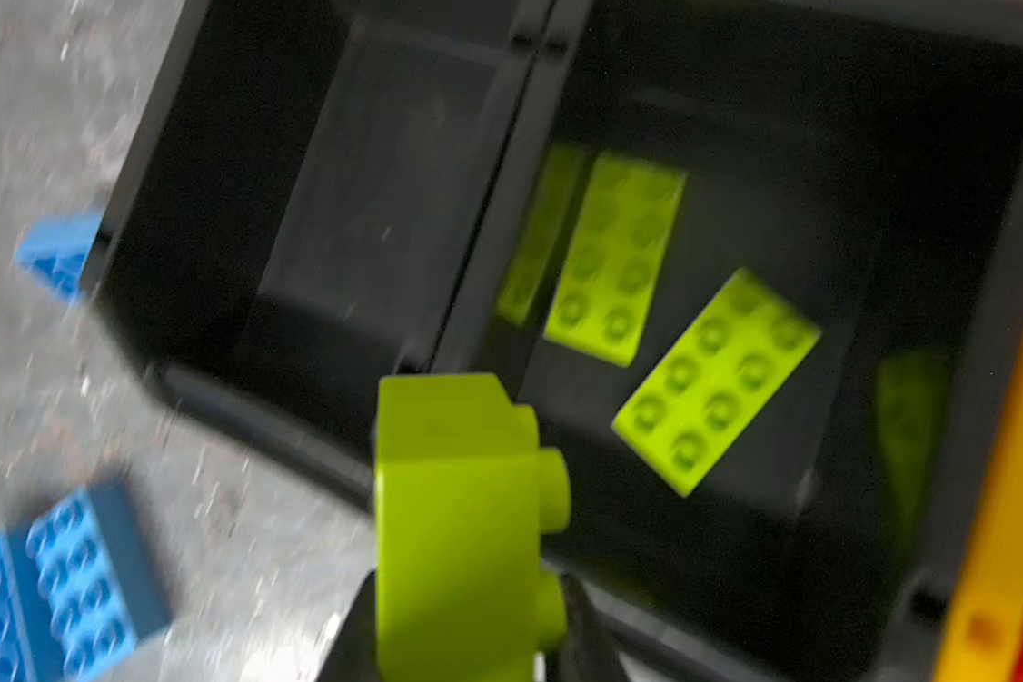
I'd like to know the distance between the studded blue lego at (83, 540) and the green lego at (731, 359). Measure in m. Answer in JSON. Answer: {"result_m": 0.26}
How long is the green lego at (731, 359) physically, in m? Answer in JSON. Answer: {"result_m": 0.07}
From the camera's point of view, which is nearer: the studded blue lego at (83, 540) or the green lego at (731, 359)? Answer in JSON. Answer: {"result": "green lego"}
